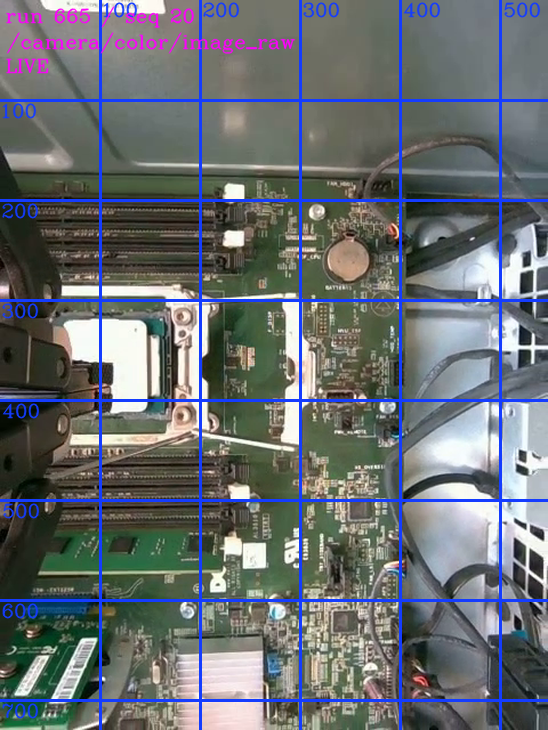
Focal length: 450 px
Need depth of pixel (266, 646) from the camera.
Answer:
225 millimetres
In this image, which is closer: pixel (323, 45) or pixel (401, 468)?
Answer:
pixel (323, 45)
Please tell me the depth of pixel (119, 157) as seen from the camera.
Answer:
199 millimetres
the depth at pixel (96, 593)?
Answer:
219 millimetres
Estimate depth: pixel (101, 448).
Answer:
216 millimetres
